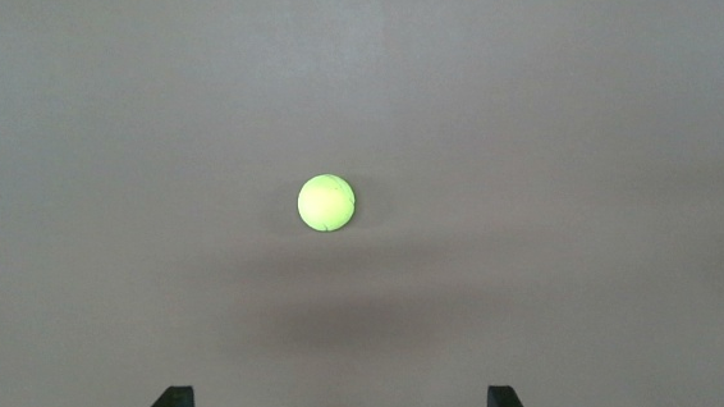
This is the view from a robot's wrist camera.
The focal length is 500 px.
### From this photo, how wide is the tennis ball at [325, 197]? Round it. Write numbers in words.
Six centimetres

